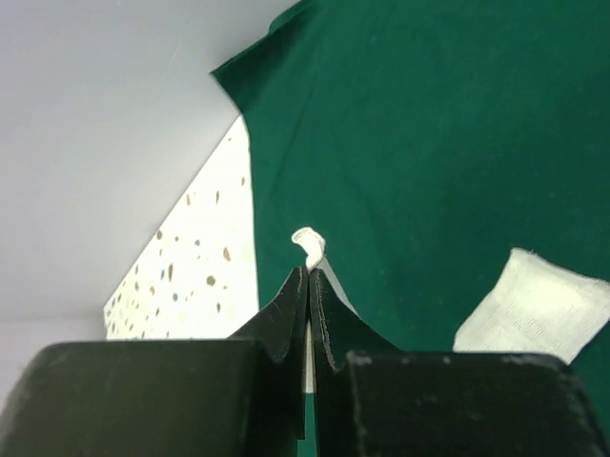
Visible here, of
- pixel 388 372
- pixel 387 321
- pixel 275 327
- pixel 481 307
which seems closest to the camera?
pixel 388 372

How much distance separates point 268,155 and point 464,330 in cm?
22.7

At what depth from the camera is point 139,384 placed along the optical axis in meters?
0.032

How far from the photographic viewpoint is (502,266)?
19.6 centimetres

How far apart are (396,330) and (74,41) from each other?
31.3cm

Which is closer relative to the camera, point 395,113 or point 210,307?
point 395,113

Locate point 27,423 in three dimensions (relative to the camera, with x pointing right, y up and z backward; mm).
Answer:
(-23, -15, -30)

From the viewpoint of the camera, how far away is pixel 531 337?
0.182 metres

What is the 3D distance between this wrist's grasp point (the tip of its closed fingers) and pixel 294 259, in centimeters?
16.5

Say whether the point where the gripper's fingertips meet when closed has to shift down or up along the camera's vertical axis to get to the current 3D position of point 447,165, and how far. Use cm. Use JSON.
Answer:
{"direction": "up", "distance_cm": 5.9}

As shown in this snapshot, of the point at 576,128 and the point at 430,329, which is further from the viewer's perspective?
the point at 430,329

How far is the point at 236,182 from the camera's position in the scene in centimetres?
39.1

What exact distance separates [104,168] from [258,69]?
20.0 cm

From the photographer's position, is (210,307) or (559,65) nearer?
(559,65)

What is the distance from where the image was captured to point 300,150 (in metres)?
0.316

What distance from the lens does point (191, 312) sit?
0.442 m

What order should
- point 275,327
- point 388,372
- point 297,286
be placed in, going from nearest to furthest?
point 388,372
point 275,327
point 297,286

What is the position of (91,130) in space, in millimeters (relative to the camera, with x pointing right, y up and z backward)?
(-210, 99, -353)

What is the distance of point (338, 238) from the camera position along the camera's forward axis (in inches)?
11.01

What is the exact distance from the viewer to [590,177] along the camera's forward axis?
172 millimetres

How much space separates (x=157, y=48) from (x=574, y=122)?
299 millimetres

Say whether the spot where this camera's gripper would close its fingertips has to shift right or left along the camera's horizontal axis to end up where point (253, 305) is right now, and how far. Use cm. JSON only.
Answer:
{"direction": "left", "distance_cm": 5.5}

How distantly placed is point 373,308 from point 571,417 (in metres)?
0.227

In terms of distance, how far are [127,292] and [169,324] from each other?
16.9 centimetres

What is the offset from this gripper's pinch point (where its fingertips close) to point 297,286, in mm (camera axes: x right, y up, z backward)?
(-3, 1, 27)

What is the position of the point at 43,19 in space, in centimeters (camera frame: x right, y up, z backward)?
(-18.8, 15.0, -25.9)

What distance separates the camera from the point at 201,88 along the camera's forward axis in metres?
0.351
